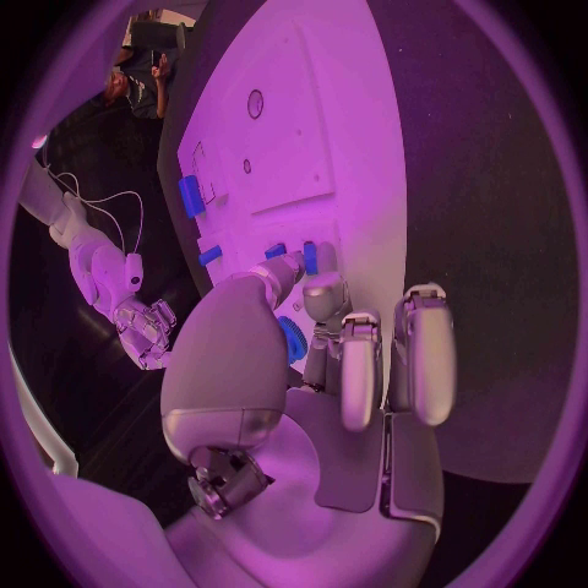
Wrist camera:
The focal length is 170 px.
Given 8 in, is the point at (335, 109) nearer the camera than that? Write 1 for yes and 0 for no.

1

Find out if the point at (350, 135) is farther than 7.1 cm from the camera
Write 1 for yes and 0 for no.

1

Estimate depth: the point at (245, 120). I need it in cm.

around 12.7 cm

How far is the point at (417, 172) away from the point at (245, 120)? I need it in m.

around 0.155 m

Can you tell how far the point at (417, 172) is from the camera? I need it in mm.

around 76 mm

